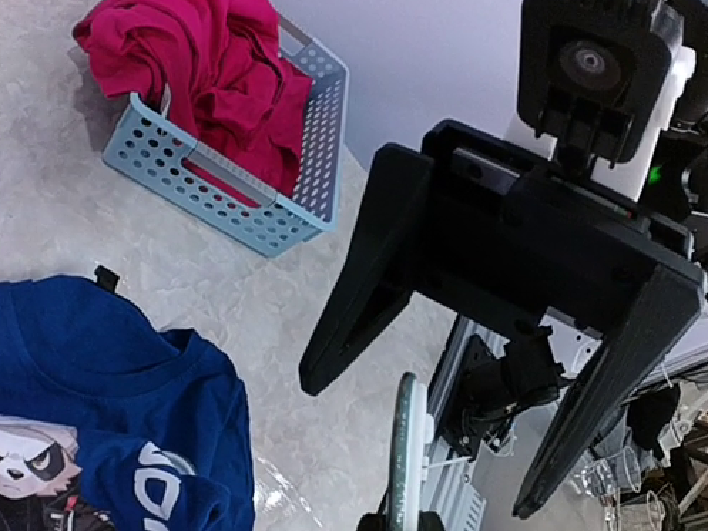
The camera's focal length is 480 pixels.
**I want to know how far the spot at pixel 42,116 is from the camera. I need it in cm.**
35.0cm.

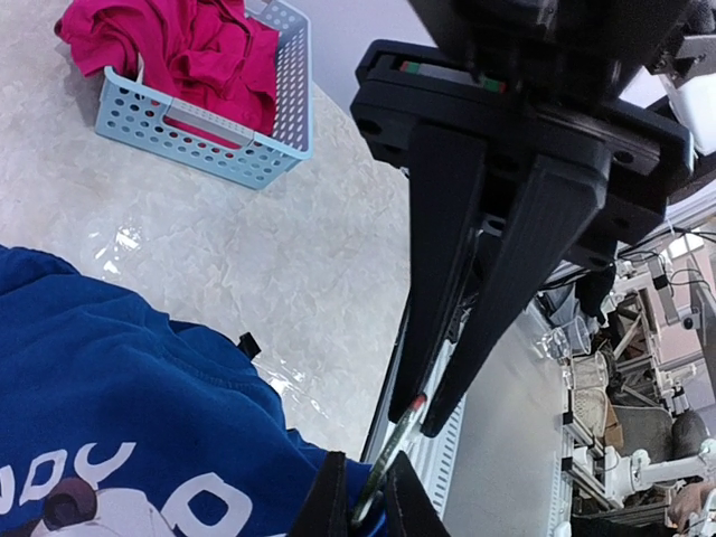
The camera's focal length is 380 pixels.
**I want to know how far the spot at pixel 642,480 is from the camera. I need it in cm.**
71.4cm.

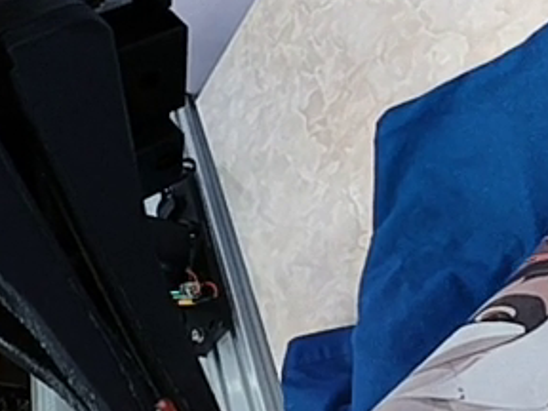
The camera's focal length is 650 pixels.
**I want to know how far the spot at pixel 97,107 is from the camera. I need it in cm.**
10.4cm.

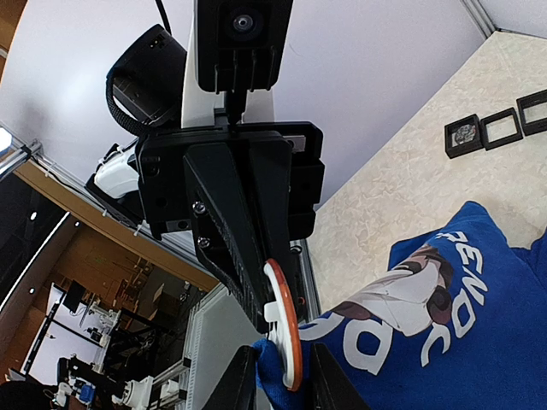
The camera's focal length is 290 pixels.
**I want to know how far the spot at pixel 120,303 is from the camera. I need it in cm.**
432.0cm.

